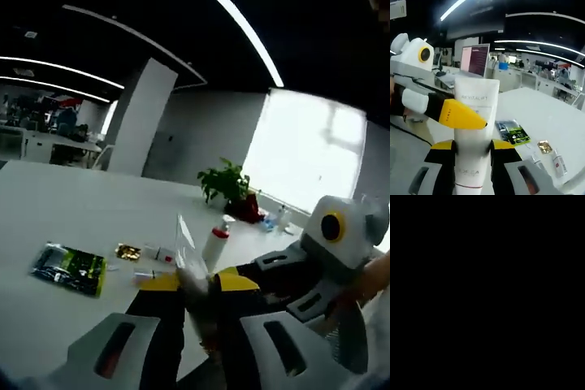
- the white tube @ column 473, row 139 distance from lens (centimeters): 9.8
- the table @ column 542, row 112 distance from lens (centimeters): 57.2
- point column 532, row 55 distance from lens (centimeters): 484.8
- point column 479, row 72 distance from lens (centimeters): 64.2
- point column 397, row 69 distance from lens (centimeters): 7.9
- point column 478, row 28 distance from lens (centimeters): 48.3
